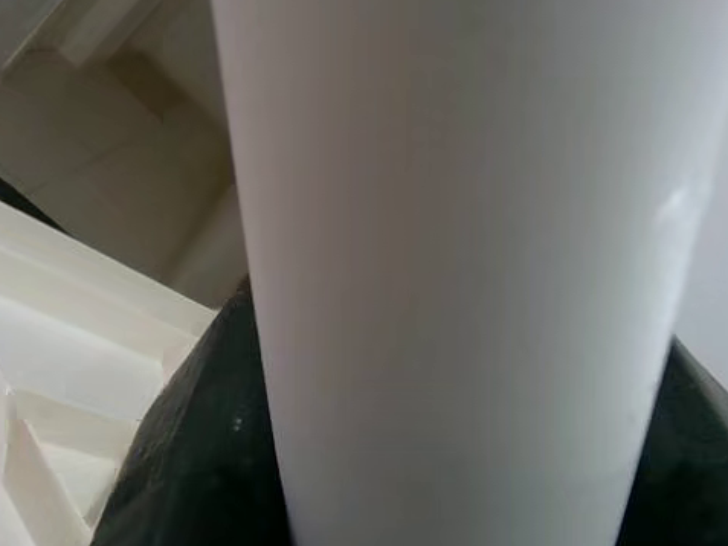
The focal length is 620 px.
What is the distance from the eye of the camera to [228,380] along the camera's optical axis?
63 millimetres

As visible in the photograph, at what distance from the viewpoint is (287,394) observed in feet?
0.184

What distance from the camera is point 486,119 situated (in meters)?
0.045

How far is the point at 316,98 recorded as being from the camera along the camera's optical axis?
4.9cm

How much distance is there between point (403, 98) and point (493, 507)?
0.035 metres

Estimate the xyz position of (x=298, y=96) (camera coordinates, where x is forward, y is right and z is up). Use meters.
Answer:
(0.050, -0.005, 0.014)

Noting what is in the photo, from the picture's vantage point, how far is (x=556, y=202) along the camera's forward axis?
0.157 ft

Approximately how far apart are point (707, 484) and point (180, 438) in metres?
0.049

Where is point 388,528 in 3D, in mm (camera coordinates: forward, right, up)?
(56, 2, -23)

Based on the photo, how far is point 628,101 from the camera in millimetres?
46

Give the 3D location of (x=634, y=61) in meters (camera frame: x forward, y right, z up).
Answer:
(0.044, 0.020, 0.015)

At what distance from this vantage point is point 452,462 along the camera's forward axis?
0.173 ft

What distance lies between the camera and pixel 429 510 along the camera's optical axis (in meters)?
0.054

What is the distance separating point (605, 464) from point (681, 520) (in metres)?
0.011

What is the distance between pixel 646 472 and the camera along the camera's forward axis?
2.34 inches

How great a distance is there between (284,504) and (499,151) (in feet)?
0.131

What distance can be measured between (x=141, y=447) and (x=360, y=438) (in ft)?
0.077
